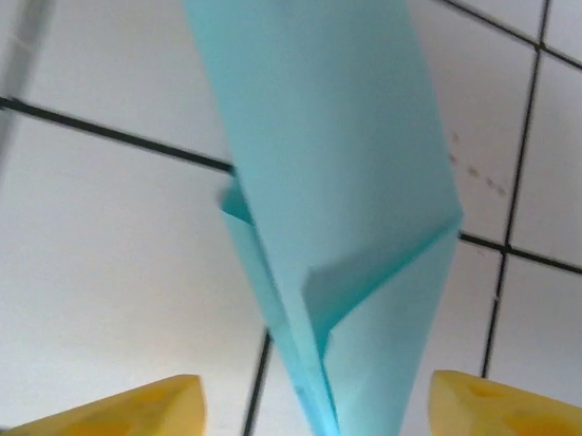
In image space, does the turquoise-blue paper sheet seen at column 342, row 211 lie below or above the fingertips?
Above.
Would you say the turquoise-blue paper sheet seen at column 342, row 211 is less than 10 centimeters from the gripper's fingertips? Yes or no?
Yes.
